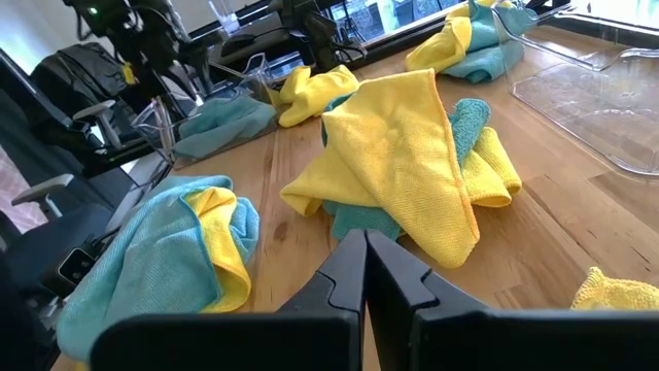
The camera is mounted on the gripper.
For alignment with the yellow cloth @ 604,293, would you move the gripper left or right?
right

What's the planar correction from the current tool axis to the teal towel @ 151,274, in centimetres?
left: 17.1 cm, down: 11.6 cm

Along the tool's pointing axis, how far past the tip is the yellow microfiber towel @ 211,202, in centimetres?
23.4 cm

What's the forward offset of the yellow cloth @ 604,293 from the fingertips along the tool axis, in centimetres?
5.9 cm

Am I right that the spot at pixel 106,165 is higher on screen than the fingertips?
yes

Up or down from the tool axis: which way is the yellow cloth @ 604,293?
down

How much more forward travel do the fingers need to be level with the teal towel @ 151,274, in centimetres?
14.6 cm

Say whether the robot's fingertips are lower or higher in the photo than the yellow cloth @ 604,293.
higher

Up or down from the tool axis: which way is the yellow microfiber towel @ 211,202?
down

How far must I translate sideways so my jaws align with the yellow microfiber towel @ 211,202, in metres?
left: 0.146 m

